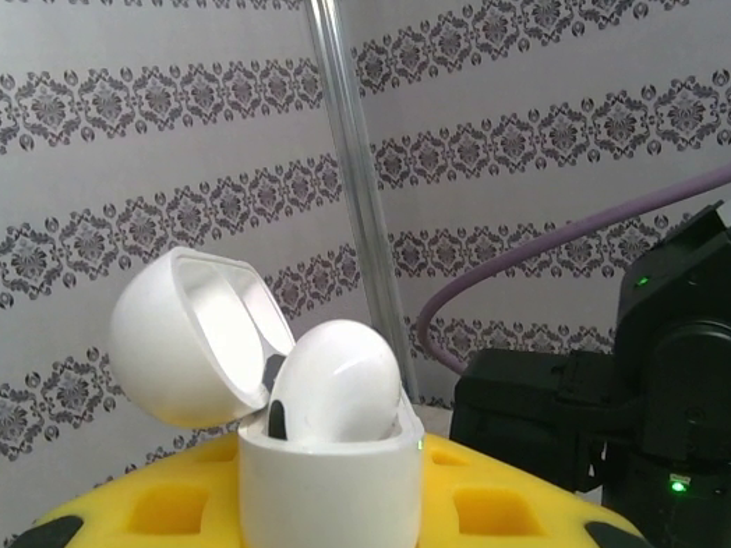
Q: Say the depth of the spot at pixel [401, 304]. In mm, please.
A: Maybe 854 millimetres.
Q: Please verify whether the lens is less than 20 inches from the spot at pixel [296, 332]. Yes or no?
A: No
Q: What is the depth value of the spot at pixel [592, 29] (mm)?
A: Close to 574 millimetres.
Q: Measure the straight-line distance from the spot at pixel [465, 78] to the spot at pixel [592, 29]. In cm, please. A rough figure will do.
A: 15 centimetres or so.
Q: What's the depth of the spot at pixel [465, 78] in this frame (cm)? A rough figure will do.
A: 68 centimetres from the camera.
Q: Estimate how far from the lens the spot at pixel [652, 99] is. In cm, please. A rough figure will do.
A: 56 centimetres.
